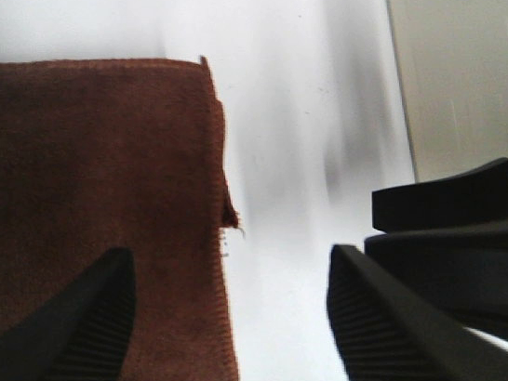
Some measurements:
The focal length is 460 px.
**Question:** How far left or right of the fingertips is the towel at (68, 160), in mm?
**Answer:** For the towel at (68, 160): 54 millimetres to the left.

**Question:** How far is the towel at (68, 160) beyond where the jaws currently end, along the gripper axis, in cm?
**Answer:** Around 4.7 centimetres forward.

